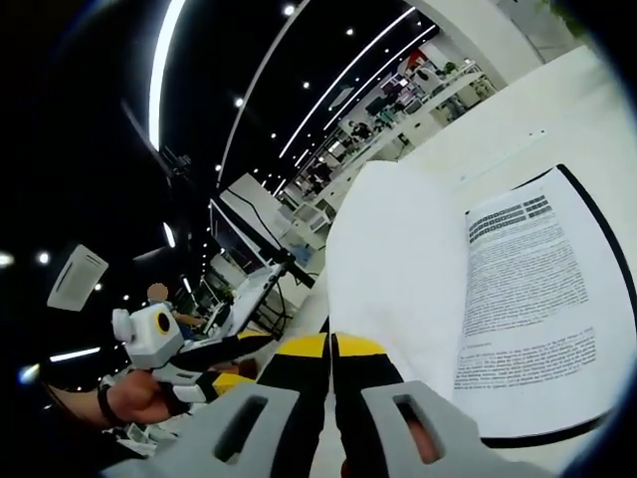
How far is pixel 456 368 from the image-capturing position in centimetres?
13.6

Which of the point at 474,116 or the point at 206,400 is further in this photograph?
the point at 474,116

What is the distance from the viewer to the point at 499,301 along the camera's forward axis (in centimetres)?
14.6

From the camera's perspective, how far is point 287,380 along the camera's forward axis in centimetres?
6.2

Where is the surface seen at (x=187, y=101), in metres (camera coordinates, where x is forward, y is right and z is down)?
(1.945, -1.936, -1.990)

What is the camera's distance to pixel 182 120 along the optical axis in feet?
7.11

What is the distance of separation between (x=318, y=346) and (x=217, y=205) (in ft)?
1.61

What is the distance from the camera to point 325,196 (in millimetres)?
3038

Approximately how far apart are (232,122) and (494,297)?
381.0 centimetres

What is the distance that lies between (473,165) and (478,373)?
424mm

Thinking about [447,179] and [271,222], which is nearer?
[447,179]

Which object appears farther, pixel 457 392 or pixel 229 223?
pixel 229 223

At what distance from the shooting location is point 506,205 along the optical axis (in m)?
0.21

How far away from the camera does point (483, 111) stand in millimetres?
502

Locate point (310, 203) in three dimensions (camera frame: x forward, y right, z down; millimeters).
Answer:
(3502, -274, -674)

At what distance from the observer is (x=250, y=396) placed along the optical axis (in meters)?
0.05

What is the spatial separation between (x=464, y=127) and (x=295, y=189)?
16.584 ft
